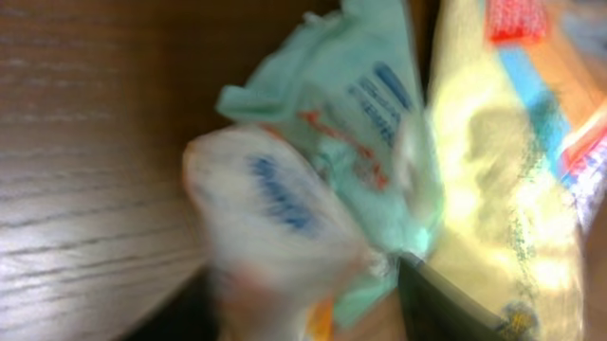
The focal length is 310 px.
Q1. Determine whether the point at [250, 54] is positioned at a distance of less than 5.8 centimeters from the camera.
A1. no

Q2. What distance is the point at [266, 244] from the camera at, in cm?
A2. Its depth is about 7.7 centimeters.

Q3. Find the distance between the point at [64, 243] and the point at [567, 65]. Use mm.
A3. The distance is about 193 millimeters.

